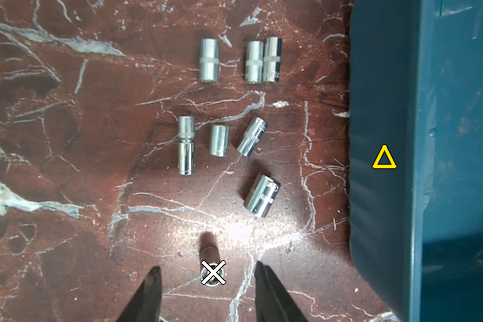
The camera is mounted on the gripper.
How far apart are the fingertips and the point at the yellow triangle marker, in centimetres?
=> 11.0
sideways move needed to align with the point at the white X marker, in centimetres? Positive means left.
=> -0.2
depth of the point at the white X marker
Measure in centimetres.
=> 15.3
